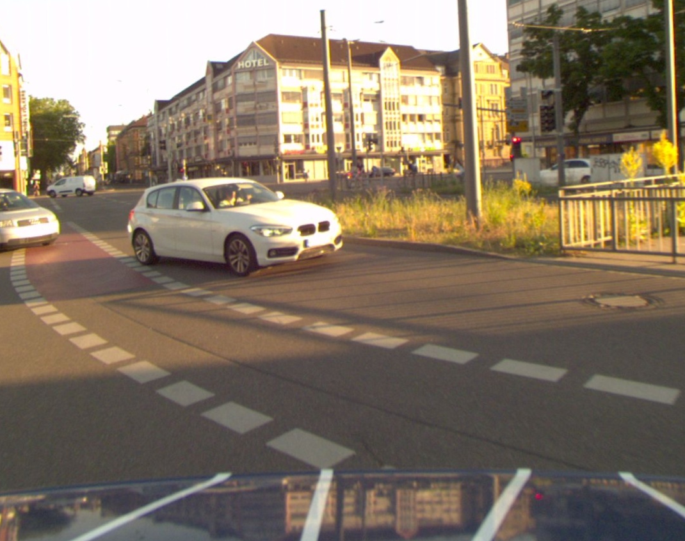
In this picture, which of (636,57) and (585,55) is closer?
(636,57)

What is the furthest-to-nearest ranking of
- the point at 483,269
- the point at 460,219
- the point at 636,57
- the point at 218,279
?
1. the point at 636,57
2. the point at 460,219
3. the point at 218,279
4. the point at 483,269

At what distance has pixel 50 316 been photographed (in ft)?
24.9

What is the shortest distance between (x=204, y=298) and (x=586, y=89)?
36.4 metres

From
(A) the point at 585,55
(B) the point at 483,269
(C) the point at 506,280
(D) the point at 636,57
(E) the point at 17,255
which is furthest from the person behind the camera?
(A) the point at 585,55

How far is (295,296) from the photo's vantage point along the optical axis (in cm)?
762

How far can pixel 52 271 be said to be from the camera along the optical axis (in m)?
11.2

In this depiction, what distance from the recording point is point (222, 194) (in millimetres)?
9598

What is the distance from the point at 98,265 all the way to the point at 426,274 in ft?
22.3

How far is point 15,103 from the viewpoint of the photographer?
6457 centimetres

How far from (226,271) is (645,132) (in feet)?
117

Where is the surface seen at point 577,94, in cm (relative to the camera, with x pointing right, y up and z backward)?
(1499, 1132, -3629)

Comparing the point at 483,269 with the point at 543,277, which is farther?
the point at 483,269

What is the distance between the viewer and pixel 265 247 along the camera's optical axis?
8.07 metres

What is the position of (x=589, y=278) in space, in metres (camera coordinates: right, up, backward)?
(2.91, -0.06, -7.05)

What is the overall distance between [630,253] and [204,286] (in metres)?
6.10

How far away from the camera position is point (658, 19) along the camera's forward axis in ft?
94.5

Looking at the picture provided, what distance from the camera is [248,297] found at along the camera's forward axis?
7794mm

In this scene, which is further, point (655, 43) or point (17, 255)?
point (655, 43)

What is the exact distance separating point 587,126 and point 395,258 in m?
38.1

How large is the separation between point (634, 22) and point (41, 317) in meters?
32.5

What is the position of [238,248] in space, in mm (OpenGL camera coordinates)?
(-1485, 355, -8290)

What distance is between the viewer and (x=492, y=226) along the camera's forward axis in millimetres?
10979
